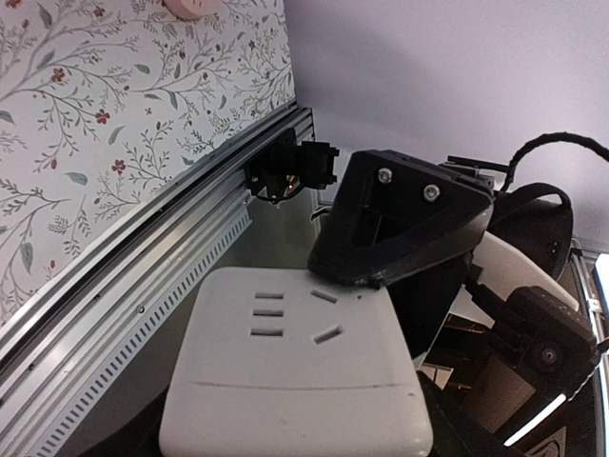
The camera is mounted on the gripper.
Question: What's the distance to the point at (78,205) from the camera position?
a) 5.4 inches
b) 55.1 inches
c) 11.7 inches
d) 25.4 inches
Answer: c)

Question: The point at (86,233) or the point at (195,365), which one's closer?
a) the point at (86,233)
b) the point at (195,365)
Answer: b)

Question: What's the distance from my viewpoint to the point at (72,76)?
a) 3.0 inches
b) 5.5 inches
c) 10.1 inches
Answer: c)

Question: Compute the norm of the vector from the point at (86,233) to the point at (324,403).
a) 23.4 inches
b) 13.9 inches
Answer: b)

